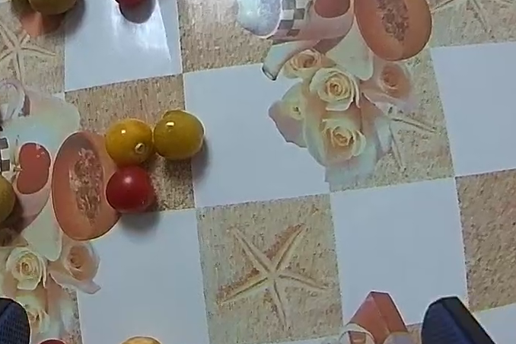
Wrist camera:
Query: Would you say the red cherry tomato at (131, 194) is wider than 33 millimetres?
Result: No
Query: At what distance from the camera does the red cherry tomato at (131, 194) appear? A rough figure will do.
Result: Approximately 202 millimetres
